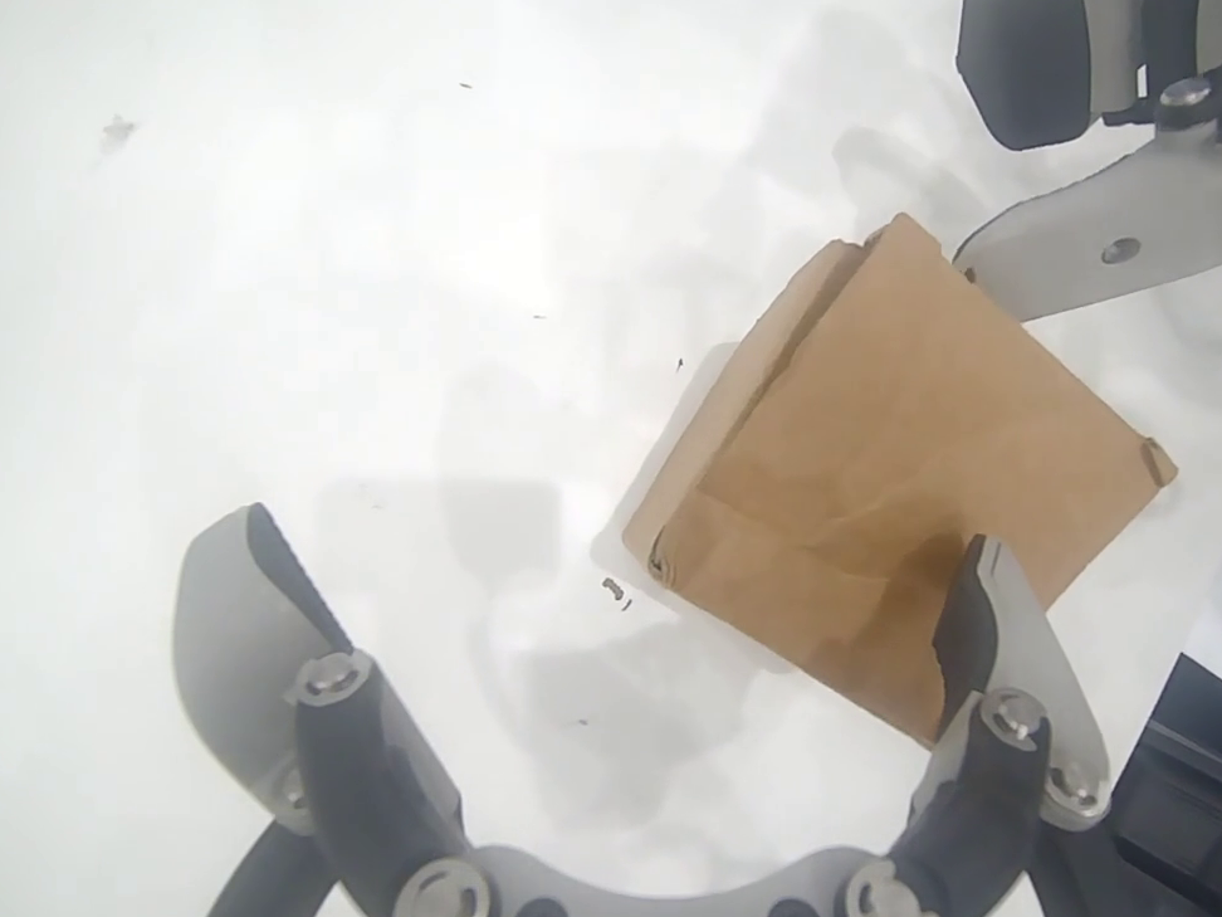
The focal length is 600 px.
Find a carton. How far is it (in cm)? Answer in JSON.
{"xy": [903, 442], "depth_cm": 12.1}
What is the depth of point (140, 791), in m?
0.18
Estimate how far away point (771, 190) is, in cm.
20.5
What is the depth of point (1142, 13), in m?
0.14
